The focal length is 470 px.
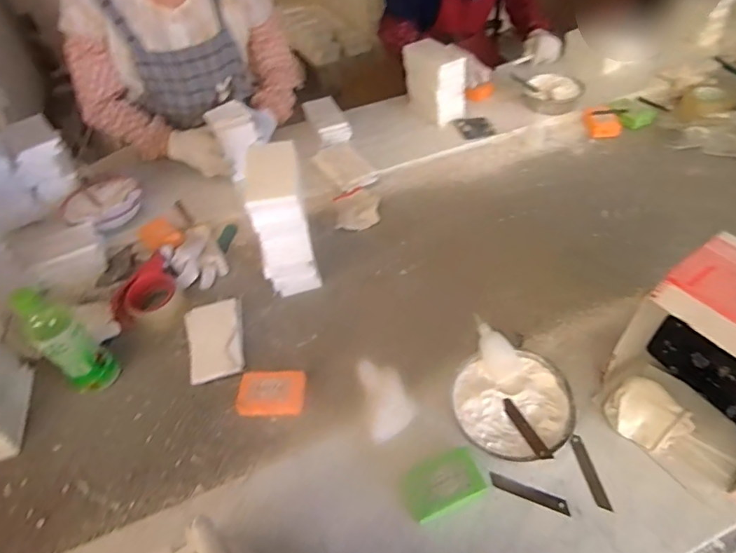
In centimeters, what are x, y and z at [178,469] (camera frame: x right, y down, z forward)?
(-26.7, 27.2, 67.0)

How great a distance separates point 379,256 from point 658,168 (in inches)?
26.10

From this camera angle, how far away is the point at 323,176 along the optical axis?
107.9 cm

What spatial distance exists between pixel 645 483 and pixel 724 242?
1.039 ft

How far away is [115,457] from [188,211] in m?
0.55

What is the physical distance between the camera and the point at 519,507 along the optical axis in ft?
1.87

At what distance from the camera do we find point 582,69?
51.88 inches

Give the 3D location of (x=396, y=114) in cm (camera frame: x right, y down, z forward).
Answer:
(7.6, -42.5, 121.8)

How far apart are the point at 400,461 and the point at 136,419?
1.354 feet

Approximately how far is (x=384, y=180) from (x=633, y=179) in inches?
21.45

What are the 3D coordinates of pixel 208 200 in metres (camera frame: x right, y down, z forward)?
(-0.357, -0.172, 1.060)

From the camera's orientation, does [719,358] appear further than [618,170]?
No

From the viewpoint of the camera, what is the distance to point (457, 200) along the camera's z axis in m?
0.99

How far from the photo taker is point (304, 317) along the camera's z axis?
829 millimetres

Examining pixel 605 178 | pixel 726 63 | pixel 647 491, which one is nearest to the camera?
pixel 647 491

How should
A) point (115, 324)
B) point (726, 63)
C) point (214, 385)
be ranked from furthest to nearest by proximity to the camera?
1. point (726, 63)
2. point (115, 324)
3. point (214, 385)

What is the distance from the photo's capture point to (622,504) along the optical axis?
0.57 meters

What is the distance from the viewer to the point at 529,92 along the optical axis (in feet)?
3.89

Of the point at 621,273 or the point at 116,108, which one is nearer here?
the point at 621,273

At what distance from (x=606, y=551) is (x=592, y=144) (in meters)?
0.88

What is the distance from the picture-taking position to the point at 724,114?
1.07 m

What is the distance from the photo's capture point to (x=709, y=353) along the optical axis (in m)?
0.59

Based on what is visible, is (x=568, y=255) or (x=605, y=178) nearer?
(x=568, y=255)
